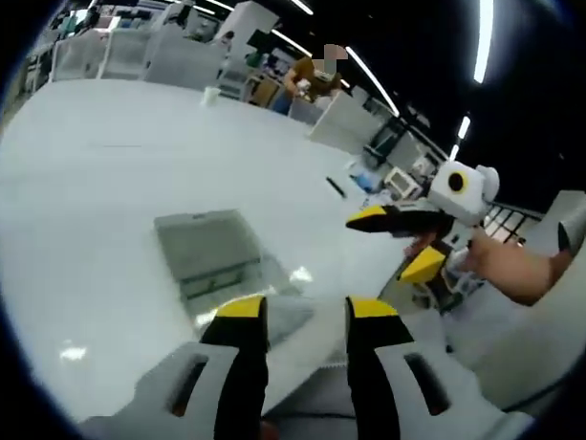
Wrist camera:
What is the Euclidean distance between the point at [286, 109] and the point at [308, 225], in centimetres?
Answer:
approx 126.2 cm
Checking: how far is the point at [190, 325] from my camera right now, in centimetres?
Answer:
About 21.5 cm.
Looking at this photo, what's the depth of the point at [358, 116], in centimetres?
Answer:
I'd say 125.6 cm.
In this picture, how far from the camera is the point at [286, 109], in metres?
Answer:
The depth is 1.425 m.
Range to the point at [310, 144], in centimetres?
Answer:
I'd say 110.1 cm.
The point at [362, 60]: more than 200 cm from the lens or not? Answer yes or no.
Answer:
yes
